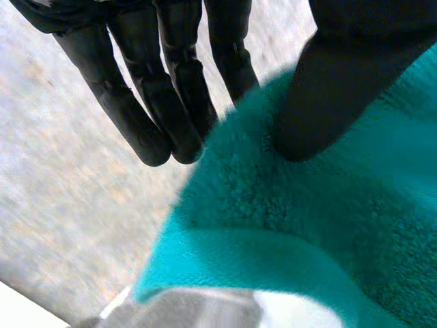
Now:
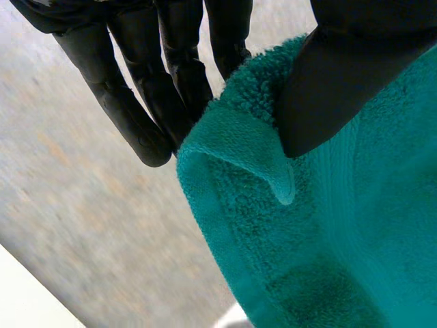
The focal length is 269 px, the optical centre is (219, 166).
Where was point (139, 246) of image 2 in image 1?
[44, 162]
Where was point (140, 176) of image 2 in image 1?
[33, 63]
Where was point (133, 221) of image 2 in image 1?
[30, 128]
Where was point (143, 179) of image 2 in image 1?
[39, 68]
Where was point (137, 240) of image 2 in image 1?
[40, 155]
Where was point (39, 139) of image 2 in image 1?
out of view
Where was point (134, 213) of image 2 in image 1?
[30, 117]
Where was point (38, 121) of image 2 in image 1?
out of view
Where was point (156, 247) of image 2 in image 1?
[68, 164]
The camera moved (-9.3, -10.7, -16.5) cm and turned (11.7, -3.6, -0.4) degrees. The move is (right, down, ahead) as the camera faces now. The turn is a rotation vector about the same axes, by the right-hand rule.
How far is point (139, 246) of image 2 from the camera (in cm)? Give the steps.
Same point in image 1: (44, 162)
Lens distortion: small
Without the rotation = (44, 162) rotated by (-11.7, 3.6, 0.4) degrees = (64, 216)
Shift in x = 64 - 139 = -75 px
Pixels from centre = 64 - 219 = -155 px
Depth = (focal length * move right - pixels from centre * move ahead) / shift = (269 * (-9.3) - (-155) * (-16.5)) / (-75) = (-2501.7 - 2557.5) / (-75) = -5059.2 / (-75) = 67.5 cm
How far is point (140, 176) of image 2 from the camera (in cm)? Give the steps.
Same point in image 1: (33, 63)
Lens distortion: small
Without the rotation = (33, 63) rotated by (-11.7, 3.6, 0.4) degrees = (66, 124)
Shift in x = 66 - 140 = -74 px
Pixels from centre = 66 - 219 = -153 px
Depth = (focal length * move right - pixels from centre * move ahead) / shift = (269 * (-9.3) - (-153) * (-16.5)) / (-74) = (-2501.7 - 2524.5) / (-74) = -5026.2 / (-74) = 67.9 cm
